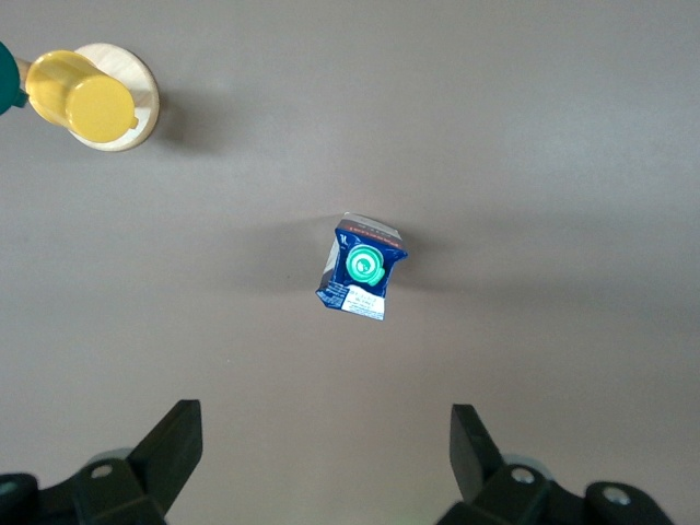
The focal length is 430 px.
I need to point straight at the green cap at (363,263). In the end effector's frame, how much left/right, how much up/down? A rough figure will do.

It's 2 centimetres to the right and 5 centimetres up in the gripper's frame.

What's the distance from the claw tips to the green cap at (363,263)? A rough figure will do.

Estimated at 22 centimetres.

